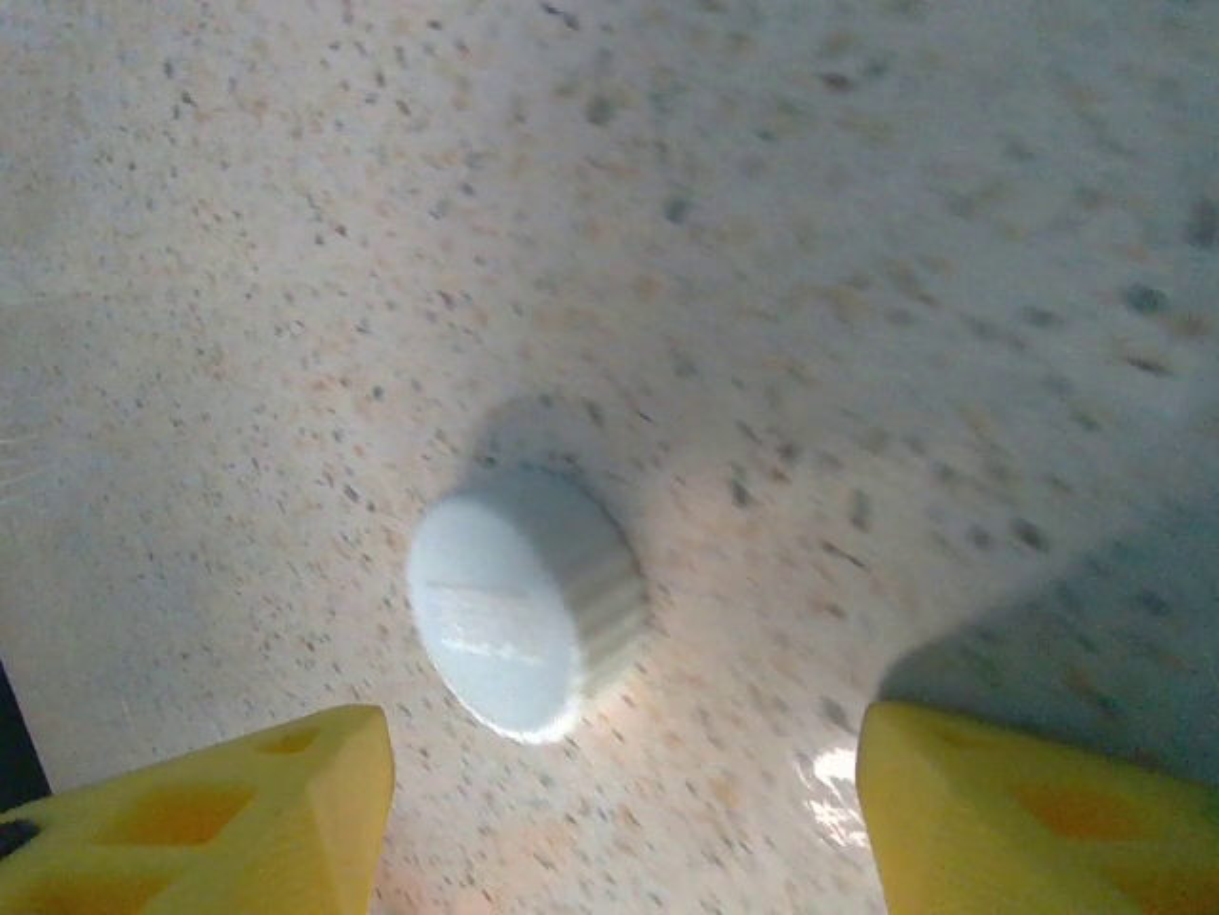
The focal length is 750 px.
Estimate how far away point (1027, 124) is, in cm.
6.7
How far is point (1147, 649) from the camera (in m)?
0.071
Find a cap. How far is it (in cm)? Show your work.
Location: (524, 601)
Endpoints: (433, 505), (611, 683)
Span in pixels = sqrt((611 - 433)^2 + (683 - 505)^2) = 252 px
Actual span: about 3.9 cm
Distance from the camera = focal length * actual span / span in pixels = 750 * 3.9 / 252 = 11.6 cm
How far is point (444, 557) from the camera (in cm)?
11.9
